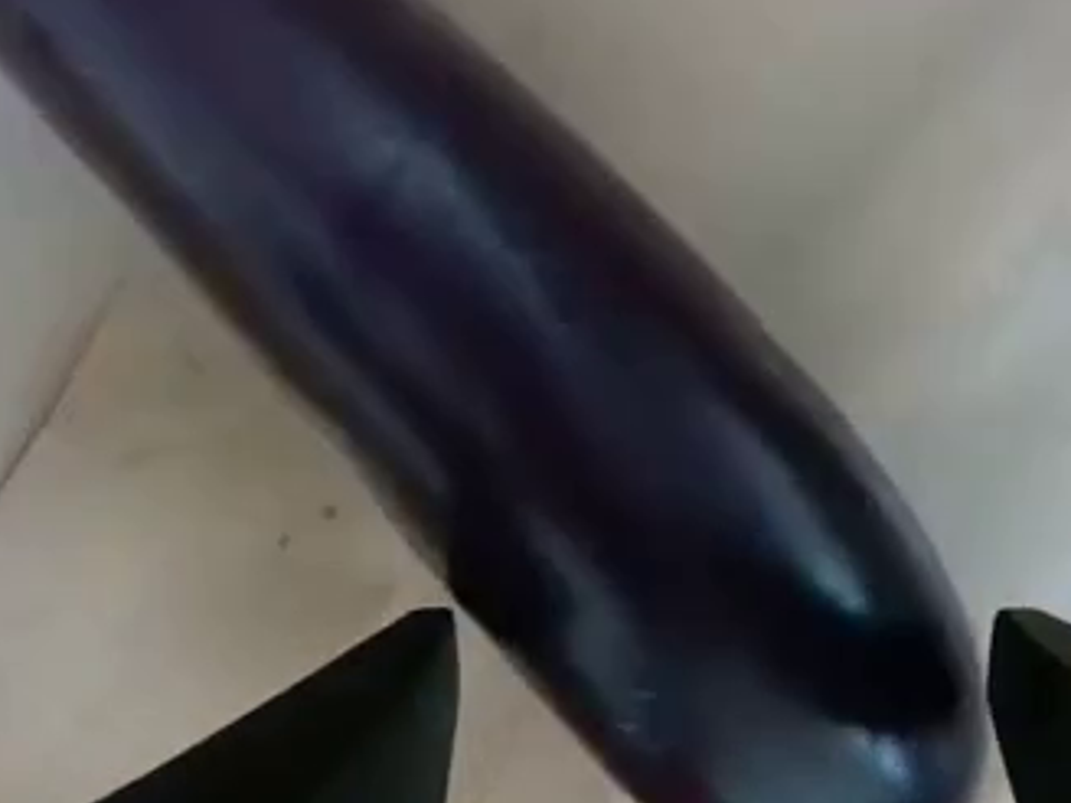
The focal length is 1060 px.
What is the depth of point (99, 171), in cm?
8.5
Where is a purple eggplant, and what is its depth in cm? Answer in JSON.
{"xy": [625, 474], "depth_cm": 8.7}
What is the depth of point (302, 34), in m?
0.079
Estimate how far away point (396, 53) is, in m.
0.083
